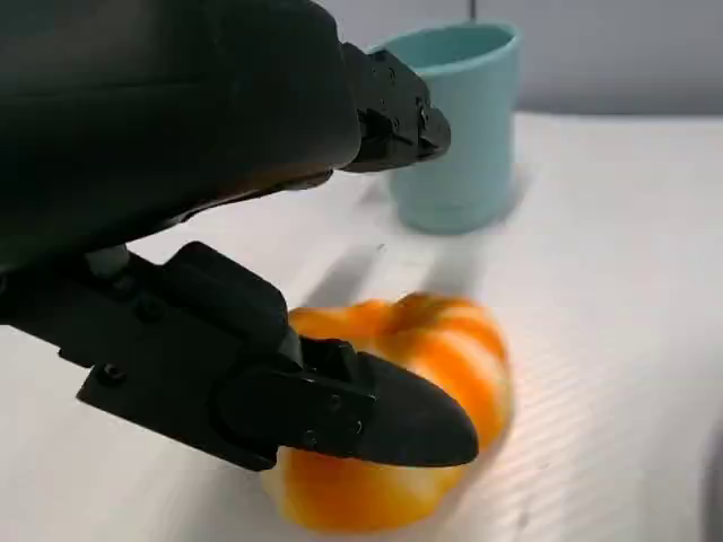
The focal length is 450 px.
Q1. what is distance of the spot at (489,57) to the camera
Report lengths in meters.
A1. The spot at (489,57) sits about 0.210 meters away.

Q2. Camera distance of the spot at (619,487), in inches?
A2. Somewhere near 5.9 inches.

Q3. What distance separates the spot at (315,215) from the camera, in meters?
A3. I'd say 0.325 meters.

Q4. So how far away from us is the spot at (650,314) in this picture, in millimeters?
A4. Maybe 199 millimeters.

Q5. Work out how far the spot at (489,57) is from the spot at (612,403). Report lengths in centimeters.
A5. The distance is about 16.3 centimeters.

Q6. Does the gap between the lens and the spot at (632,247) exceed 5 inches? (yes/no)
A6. yes

